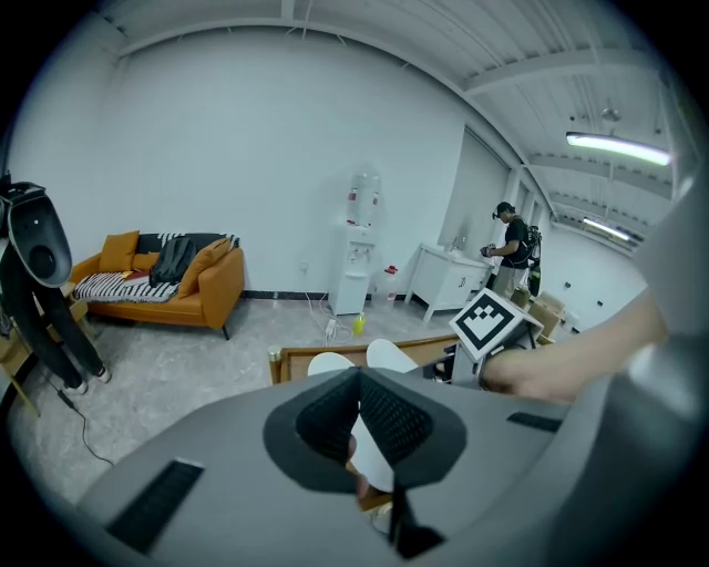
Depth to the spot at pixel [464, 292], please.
178.8 cm.
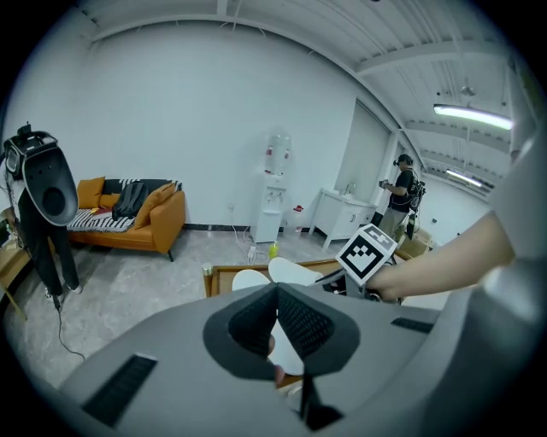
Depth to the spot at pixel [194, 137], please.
112.3 cm.
